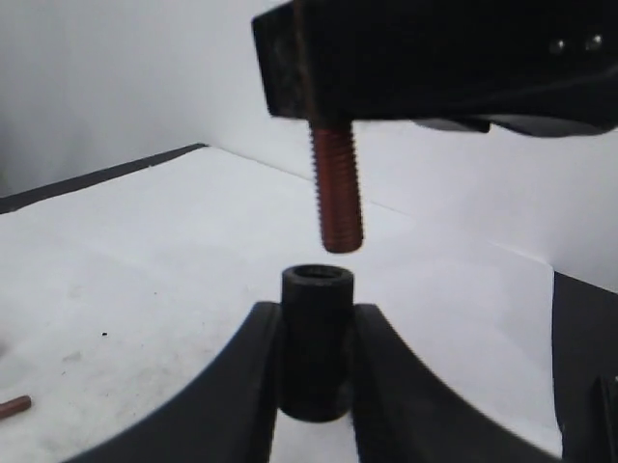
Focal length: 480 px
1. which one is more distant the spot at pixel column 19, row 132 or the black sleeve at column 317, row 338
Checking the spot at pixel column 19, row 132 against the black sleeve at column 317, row 338, the farther from the camera turns out to be the spot at pixel column 19, row 132.
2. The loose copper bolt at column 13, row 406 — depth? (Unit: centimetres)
The loose copper bolt at column 13, row 406 lies at roughly 31.7 cm from the camera.
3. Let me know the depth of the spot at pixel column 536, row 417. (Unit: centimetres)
The spot at pixel column 536, row 417 lies at roughly 40.5 cm from the camera.
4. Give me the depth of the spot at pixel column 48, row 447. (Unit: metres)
The camera is separated from the spot at pixel column 48, row 447 by 0.304 m.
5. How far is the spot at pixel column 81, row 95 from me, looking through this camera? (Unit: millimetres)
Looking through the camera, the spot at pixel column 81, row 95 is about 966 mm away.
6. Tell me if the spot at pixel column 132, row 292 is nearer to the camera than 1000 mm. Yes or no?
Yes
